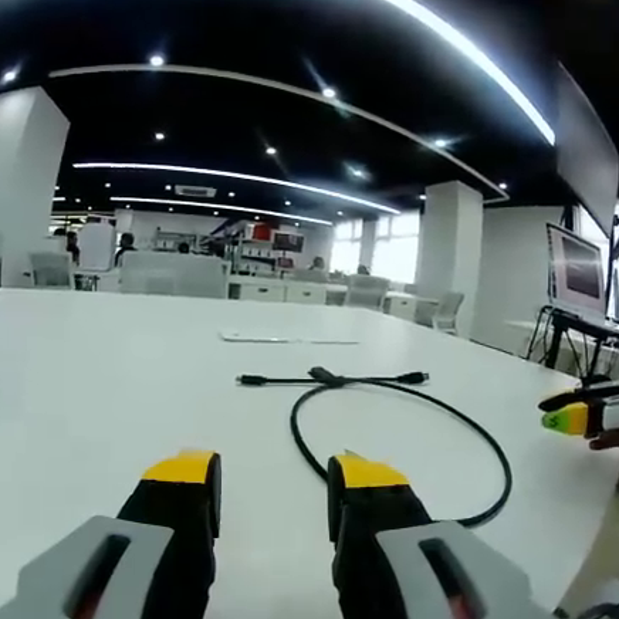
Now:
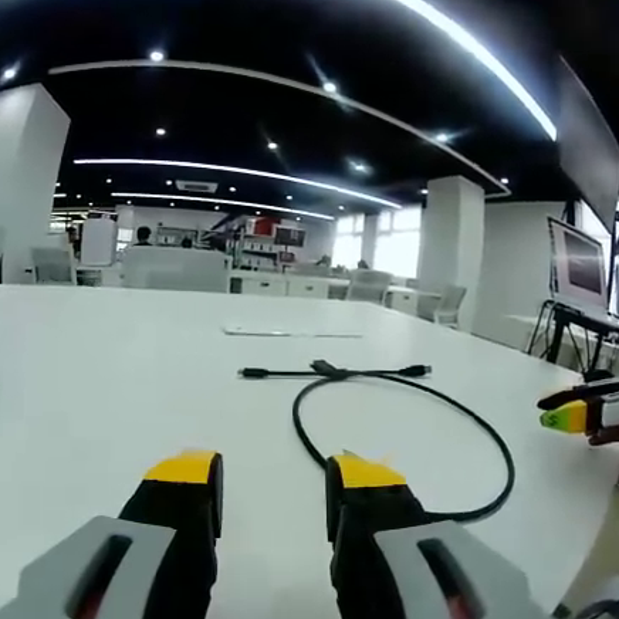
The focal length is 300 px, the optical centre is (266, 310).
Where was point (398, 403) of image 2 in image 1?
[396, 410]
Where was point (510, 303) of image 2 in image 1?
[508, 308]
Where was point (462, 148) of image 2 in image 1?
[460, 153]
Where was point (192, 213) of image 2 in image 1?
[191, 218]
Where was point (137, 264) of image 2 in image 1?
[135, 269]
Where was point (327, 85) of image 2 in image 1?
[325, 91]
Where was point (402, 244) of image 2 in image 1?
[400, 250]
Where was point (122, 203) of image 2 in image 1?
[121, 207]
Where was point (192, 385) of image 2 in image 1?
[190, 391]
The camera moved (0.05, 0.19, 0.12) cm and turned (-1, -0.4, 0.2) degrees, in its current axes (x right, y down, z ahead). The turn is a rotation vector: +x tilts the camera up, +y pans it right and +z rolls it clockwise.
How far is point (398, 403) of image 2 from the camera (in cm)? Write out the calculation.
Same point in image 1: (396, 410)
Lens distortion: too large to triangulate
Estimated depth ≈ 31.3 cm
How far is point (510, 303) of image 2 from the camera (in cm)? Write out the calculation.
Same point in image 1: (508, 308)
Lens distortion: too large to triangulate
Estimated depth ≈ 393.0 cm
